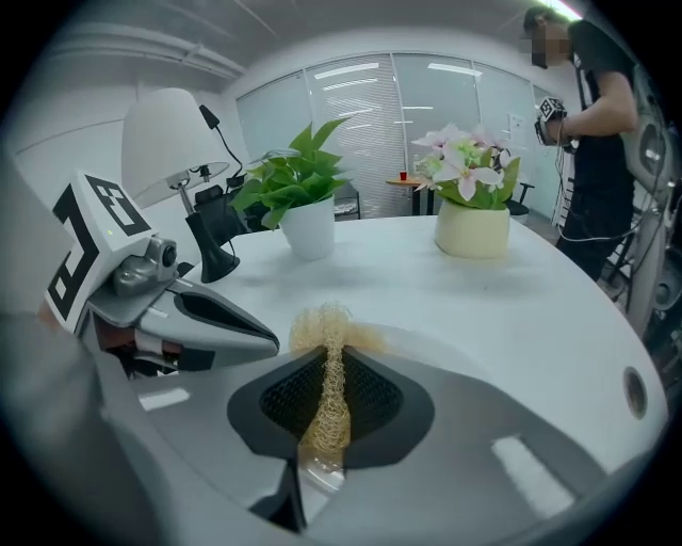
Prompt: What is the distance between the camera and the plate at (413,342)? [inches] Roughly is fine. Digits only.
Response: 5

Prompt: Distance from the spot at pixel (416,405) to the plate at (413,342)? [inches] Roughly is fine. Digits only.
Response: 3

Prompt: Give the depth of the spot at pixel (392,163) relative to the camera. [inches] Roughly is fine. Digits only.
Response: 67

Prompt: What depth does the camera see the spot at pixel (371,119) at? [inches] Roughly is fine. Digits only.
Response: 58

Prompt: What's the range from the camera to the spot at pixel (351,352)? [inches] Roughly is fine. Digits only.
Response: 4

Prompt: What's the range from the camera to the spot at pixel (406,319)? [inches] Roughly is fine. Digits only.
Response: 6

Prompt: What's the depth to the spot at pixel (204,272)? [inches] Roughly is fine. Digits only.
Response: 11

